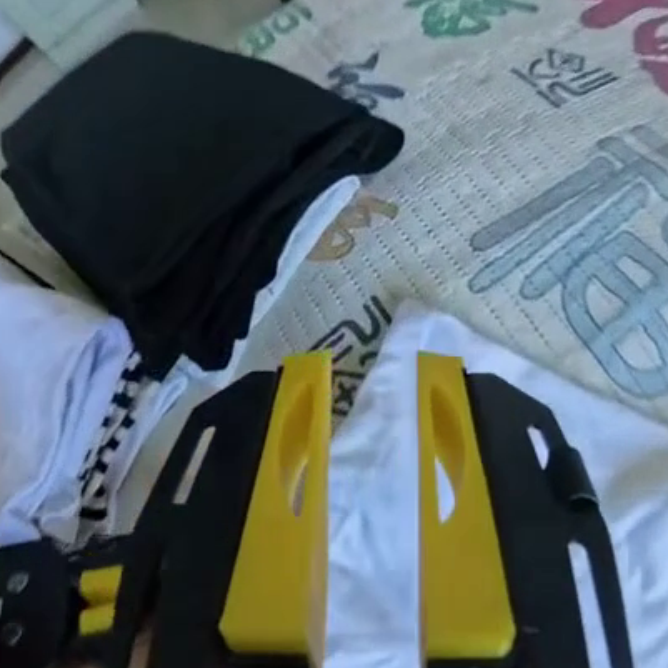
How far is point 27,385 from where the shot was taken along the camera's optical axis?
217mm

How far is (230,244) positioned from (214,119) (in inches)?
2.72

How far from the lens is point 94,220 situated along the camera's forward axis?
214 millimetres

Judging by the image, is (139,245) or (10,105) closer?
(139,245)

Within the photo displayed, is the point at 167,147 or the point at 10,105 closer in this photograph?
the point at 167,147

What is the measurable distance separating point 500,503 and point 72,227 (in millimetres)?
235

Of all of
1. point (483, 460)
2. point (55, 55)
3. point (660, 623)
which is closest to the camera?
point (483, 460)

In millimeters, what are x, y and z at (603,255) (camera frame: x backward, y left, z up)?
(-219, -141, 43)

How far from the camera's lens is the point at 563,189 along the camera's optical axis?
0.779 feet

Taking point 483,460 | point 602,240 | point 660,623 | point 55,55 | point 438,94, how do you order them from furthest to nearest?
1. point 55,55
2. point 438,94
3. point 602,240
4. point 660,623
5. point 483,460

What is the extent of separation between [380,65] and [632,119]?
0.583 ft

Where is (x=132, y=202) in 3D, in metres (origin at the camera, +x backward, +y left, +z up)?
(-0.209, 0.096, 0.063)

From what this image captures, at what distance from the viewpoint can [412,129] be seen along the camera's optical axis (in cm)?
28.3

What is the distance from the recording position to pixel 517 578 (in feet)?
0.199

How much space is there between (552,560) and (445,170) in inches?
9.63

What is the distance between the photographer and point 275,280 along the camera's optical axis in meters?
0.268

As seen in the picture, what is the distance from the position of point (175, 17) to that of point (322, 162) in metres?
1.505

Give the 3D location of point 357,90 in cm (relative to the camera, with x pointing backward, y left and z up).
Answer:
(-30.9, -1.4, 17.2)

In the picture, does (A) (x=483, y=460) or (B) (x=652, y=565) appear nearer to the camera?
(A) (x=483, y=460)

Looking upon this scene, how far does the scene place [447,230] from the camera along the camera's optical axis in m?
0.253

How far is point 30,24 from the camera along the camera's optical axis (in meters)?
1.215

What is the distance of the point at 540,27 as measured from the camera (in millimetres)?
288

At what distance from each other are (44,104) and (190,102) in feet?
0.473
